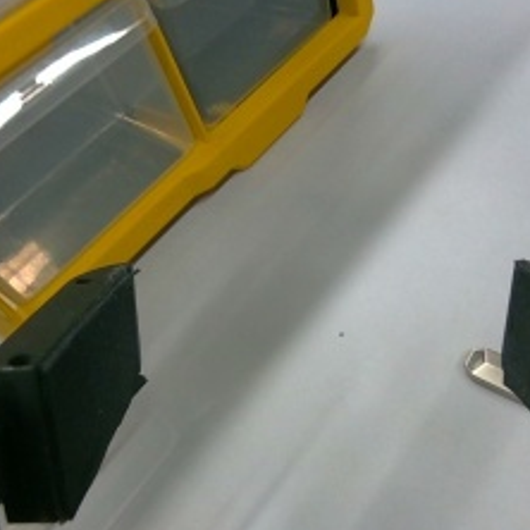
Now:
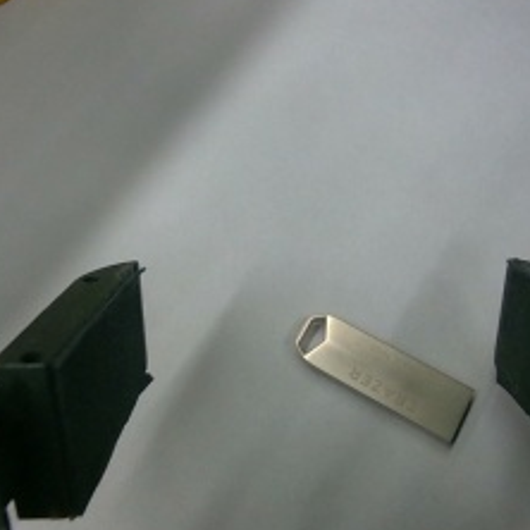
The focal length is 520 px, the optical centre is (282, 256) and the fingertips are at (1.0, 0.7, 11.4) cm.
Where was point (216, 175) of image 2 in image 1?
[398, 268]
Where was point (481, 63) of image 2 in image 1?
out of view
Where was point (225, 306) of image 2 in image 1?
[412, 345]
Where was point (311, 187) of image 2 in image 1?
[463, 274]
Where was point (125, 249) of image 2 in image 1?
[341, 313]
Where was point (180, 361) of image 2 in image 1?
[384, 379]
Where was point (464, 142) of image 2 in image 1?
out of view
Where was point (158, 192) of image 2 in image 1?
[360, 279]
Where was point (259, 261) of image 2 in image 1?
[433, 318]
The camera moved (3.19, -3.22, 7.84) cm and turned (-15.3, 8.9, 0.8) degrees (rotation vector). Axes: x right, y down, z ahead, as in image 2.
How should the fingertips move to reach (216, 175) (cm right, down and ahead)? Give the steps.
In image 1: (398, 268)
Lens distortion: small
Without the rotation = (398, 268) rotated by (15.3, -8.9, -0.8) degrees = (316, 127)
Disparity in x = 316 - 216 = 100 px
Pixels from centre = 316 - 282 = 34 px
Depth = (focal length × move right - pixels from centre × move ahead) / disparity = (520 × 3.19 - 34 × 7.84) / 100 = (1658.8 - 266.56) / 100 = 1392.24 / 100 = 13.9 cm
Right of the camera = (x - centre x) × depth / focal length = (216 - 282) × 13.9 / 520 = -1.8 cm
Down from the camera = (y - centre y) × depth / focal length = (175 - 256) × 13.9 / 520 = -2.2 cm
Offset = (right, down, depth) - fingertips = (-1.8, -2.2, 13.9) - (1.0, 0.7, 11.4) = (-2.8, -2.9, 2.5) cm
If I closed now, would that point be between the fingertips? no
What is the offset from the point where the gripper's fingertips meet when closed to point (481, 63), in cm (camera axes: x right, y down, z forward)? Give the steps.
In image 1: out of view, so can't triangulate
Depth by eye ≈ 14.2 cm
Right of the camera = (x - centre x) × depth / focal length = (481 - 282) × 14.2 / 520 = 5.4 cm
Down from the camera = (y - centre y) × depth / focal length = (63 - 256) × 14.2 / 520 = -5.3 cm
Offset = (right, down, depth) - fingertips = (5.4, -5.3, 14.2) - (1.0, 0.7, 11.4) = (4.4, -6.0, 2.8) cm
If I closed now, would that point be between the fingertips? no
